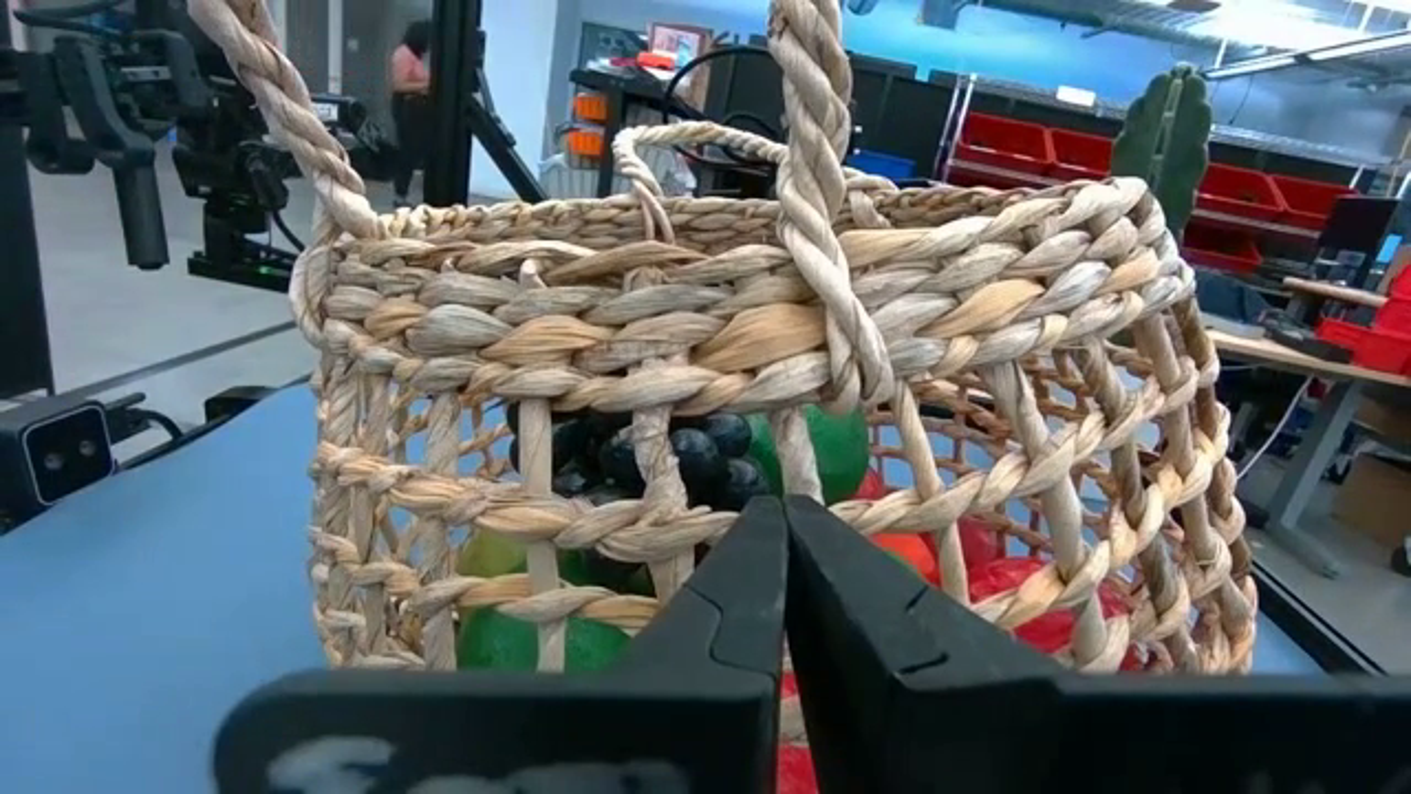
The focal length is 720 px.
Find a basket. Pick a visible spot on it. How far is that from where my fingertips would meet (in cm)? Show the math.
Where the fingertips would meet: at (777, 521), depth ≈ 10.9 cm
Basket: at (640, 305), depth ≈ 13.0 cm
Ahead = object depth − fingertip depth = 13.0 − 10.9 = 2.1 cm
Right of the fingertips ≈ -2.3 cm
Down from the fingertips ≈ -3.6 cm
Distance = √(ahead² + right² + down²) = √(2.1² + (-2.3)² + (-3.6)²) = 4.8 cm
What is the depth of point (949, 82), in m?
4.07
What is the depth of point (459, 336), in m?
0.14
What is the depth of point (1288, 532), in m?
2.68
